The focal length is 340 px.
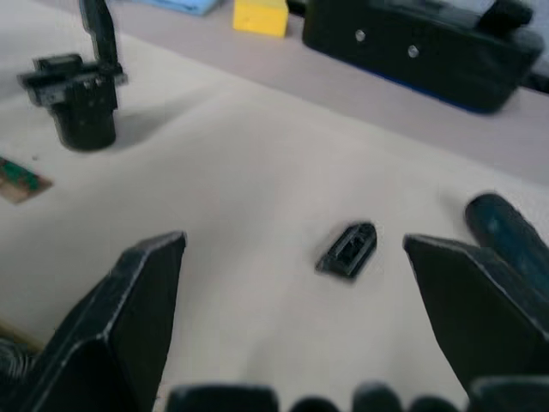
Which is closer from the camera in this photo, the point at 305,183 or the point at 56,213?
the point at 56,213

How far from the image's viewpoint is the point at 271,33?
0.628 metres

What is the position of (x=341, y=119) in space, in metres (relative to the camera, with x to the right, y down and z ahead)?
(0.075, -0.104, 0.417)

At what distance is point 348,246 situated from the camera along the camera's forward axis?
0.811 feet

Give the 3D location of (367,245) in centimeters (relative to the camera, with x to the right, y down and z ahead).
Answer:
(6.4, 3.0, 24.9)

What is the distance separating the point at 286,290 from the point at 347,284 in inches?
1.75

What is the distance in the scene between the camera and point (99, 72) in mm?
270

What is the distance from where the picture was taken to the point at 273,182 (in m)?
0.304

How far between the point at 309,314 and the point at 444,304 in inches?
5.49

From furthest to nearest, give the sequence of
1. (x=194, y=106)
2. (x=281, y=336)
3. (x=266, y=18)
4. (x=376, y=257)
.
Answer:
1. (x=266, y=18)
2. (x=194, y=106)
3. (x=376, y=257)
4. (x=281, y=336)

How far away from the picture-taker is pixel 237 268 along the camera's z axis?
0.231 metres

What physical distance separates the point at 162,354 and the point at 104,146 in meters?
0.272

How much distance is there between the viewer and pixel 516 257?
10.32 inches

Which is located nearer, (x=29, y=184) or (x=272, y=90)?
(x=29, y=184)

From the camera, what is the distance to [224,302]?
0.210 meters

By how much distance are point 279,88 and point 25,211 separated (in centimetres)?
32.6

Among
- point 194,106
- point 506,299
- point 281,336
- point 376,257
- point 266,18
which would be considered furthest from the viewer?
point 266,18

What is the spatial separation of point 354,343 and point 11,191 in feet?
0.859

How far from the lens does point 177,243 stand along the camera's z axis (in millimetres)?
98

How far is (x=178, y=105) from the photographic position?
379mm

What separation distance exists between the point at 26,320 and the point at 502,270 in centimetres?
22.1

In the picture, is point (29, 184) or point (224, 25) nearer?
point (29, 184)

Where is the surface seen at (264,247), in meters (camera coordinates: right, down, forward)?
(-0.012, 0.032, 0.248)
